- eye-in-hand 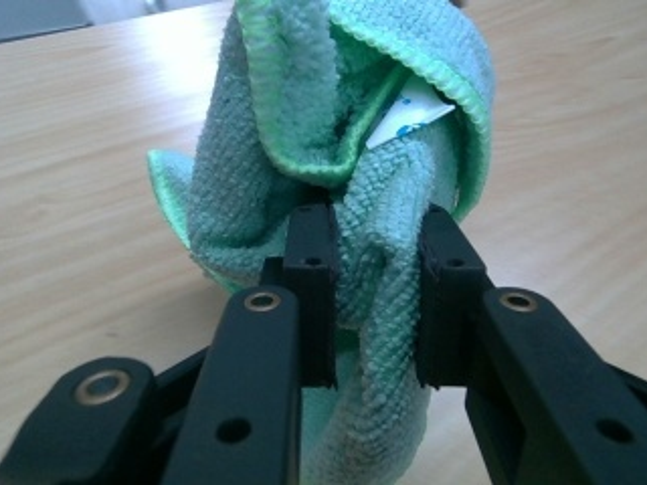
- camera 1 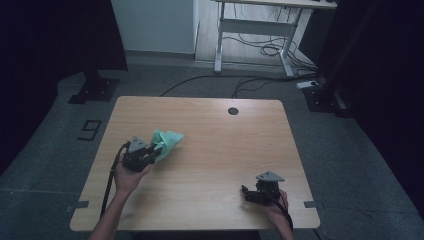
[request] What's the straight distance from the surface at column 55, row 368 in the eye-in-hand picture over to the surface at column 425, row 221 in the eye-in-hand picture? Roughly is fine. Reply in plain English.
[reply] Looks like 17 centimetres.
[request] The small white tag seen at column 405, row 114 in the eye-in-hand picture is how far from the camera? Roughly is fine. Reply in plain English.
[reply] Roughly 10 centimetres.
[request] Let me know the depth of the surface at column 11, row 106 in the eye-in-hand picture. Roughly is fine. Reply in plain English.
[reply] It's about 29 centimetres away.
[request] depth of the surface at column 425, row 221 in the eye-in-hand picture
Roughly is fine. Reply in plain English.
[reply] About 10 centimetres.
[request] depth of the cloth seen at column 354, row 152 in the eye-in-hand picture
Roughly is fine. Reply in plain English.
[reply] Roughly 10 centimetres.
